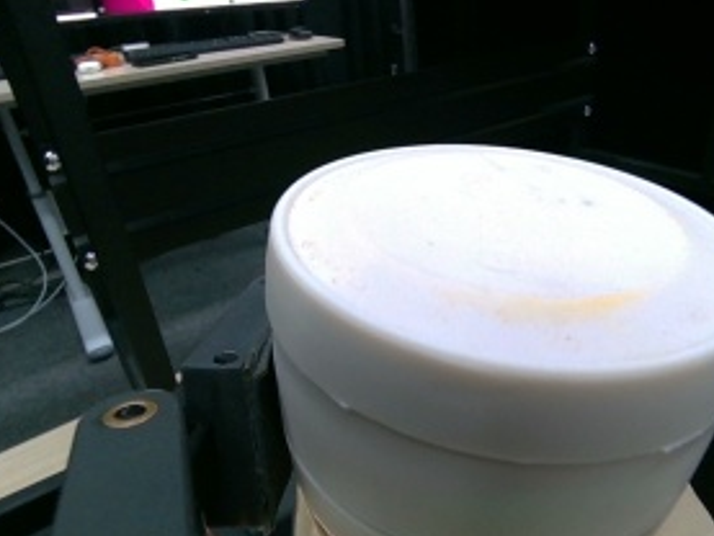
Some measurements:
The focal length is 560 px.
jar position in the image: x=498, y=356
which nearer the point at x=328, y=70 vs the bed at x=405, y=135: Not found.
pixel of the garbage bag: Not found.
